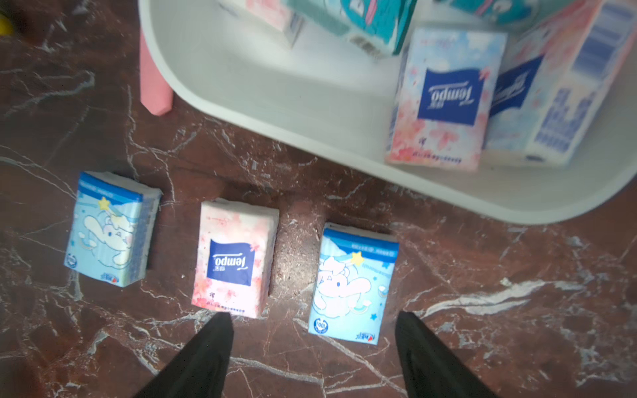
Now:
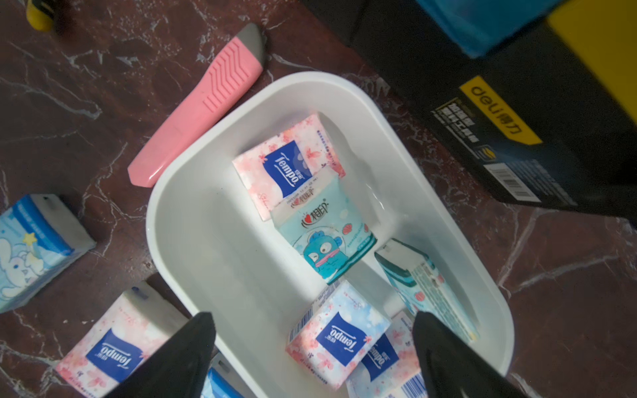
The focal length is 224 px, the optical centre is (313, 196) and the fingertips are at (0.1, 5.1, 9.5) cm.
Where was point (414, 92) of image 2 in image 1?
out of view
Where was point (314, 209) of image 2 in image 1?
out of view
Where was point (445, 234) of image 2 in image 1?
out of view
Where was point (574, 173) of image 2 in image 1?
out of view
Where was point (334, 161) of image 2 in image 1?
out of view
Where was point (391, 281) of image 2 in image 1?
[467, 9]
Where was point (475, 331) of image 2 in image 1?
out of view
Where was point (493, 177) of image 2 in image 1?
out of view
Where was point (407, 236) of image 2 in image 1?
out of view
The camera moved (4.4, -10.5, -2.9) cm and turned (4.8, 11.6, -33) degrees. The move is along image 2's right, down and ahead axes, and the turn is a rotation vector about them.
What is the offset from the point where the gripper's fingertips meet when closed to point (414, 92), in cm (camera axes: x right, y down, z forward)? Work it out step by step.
Match in image 1: out of view, so can't triangulate
Depth ≈ 17.8 cm
Right of the camera ≈ 8.1 cm
Down from the camera ≈ -7.7 cm
From the fingertips = (right, down, depth) - fingertips = (8.1, -7.7, 17.8) - (0.1, 5.1, 9.5) = (8.0, -12.8, 8.3) cm
Between the fingers? no
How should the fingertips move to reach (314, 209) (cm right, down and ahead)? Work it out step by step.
Match in image 1: out of view, so can't triangulate
Depth ≈ 14.9 cm
Right of the camera = (x - centre x) * depth / focal length = (314 - 313) * 14.9 / 224 = 0.1 cm
Down from the camera = (y - centre y) * depth / focal length = (209 - 196) * 14.9 / 224 = 0.9 cm
From the fingertips = (right, down, depth) - fingertips = (0.1, 0.9, 14.9) - (0.1, 5.1, 9.5) = (0.0, -4.2, 5.4) cm
Between the fingers? no
